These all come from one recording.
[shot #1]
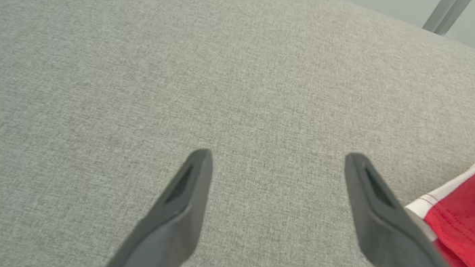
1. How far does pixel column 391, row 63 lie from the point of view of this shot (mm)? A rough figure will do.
Its depth is about 324 millimeters.
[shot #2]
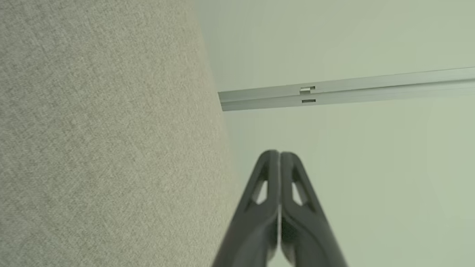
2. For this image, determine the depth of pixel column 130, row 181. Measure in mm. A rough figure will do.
Estimated at 237 millimeters.
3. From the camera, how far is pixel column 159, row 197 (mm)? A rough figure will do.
About 272 millimeters.
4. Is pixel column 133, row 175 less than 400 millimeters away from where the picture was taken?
Yes.
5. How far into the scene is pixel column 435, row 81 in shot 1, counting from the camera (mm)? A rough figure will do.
I'd estimate 317 millimeters.
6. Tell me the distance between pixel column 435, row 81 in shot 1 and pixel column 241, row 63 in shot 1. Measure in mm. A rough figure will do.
Best guess: 201 millimeters.
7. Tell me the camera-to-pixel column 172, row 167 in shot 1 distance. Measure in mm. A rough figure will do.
Maybe 204 millimeters.
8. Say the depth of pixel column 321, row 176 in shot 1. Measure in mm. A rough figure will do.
Maybe 219 millimeters.
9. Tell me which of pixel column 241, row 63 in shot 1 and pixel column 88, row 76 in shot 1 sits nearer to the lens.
The closer one is pixel column 88, row 76 in shot 1.
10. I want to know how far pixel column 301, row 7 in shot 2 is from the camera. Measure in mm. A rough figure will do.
669 millimeters from the camera.
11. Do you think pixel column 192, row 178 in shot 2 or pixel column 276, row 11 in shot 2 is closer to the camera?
Pixel column 192, row 178 in shot 2 is nearer.
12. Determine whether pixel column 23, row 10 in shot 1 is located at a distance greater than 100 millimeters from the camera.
Yes.
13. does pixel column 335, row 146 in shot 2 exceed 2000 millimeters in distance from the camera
No.
